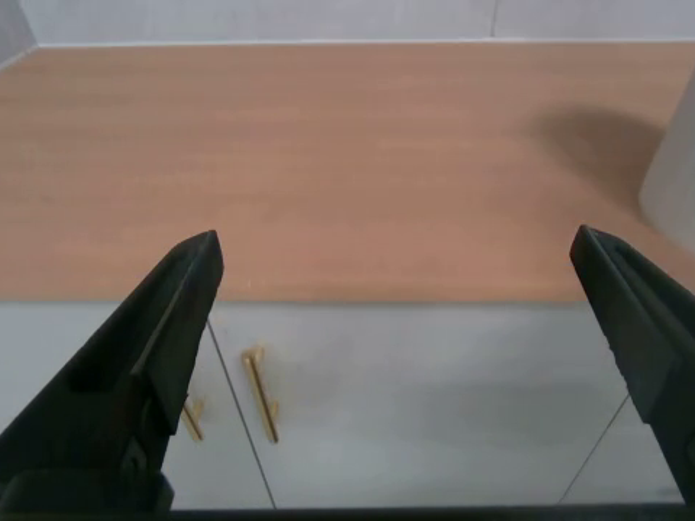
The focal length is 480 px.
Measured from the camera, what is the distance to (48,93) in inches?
26.54

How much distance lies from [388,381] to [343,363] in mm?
53

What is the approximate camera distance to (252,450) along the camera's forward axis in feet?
1.90

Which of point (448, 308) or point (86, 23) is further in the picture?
point (86, 23)

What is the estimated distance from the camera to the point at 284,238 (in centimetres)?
41.0

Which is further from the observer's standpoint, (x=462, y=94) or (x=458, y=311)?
(x=462, y=94)

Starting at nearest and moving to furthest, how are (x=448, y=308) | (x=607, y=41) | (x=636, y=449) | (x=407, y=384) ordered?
(x=448, y=308) < (x=407, y=384) < (x=636, y=449) < (x=607, y=41)

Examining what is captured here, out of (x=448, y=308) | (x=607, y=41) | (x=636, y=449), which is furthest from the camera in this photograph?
(x=607, y=41)

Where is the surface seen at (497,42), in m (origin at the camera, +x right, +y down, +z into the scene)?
(0.259, -0.376, 0.793)

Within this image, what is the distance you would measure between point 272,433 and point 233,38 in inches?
26.17

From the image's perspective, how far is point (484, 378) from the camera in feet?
1.47

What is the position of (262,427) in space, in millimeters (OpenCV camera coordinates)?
(-96, 190, 533)

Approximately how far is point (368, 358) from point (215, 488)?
41.9 centimetres

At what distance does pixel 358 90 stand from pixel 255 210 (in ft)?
0.98

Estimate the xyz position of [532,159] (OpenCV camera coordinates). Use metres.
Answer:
(0.199, -0.109, 0.496)

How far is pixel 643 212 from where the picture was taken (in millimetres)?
415

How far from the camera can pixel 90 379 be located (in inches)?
3.25

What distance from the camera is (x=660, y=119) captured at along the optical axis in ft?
1.84

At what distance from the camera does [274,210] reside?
440 millimetres

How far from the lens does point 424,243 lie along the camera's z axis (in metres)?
0.40

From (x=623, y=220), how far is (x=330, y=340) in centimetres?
28.4

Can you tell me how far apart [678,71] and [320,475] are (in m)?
0.80

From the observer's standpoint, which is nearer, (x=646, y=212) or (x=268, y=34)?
(x=646, y=212)
